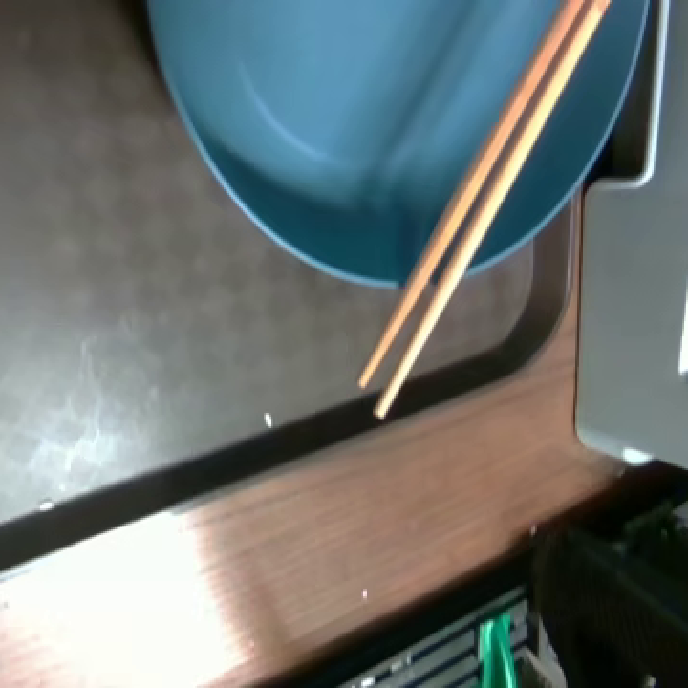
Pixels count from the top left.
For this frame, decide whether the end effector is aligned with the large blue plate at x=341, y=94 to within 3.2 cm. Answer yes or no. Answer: No
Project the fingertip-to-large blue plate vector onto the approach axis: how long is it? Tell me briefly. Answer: Still 19.5 cm.
